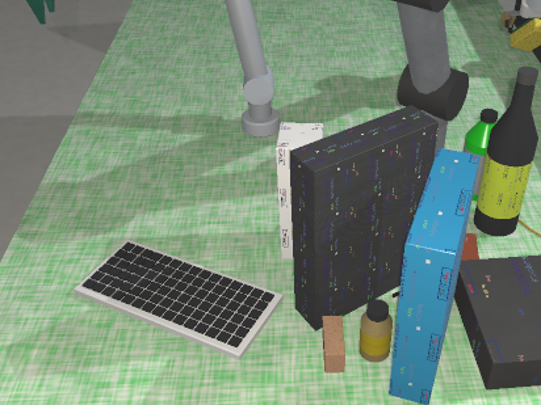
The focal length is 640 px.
Q: For my depth test, please say which of the keyboard at (x=181, y=298) and the bottle at (x=376, y=332) is the farther object.
A: the keyboard
Q: Estimate how far from the lens the box at (x=525, y=323) is. (Unit: centimeters)
A: The depth is 86.4 centimetres.
Q: How far does the point at (x=305, y=270) lie from the point of view of this shot (centimeters)?
A: The point at (x=305, y=270) sits about 90.2 centimetres away.
Q: Can you tell me which is farther away, the point at (x=370, y=17) or the point at (x=133, y=290)?
A: The point at (x=370, y=17) is the farther one.
Q: Am I right that the point at (x=385, y=198) is closer to the camera than the point at (x=55, y=296), or not?
A: yes
Q: Where along the depth axis is the point at (x=47, y=222), counting from the camera (centimeters)?
A: 118.6 centimetres from the camera.
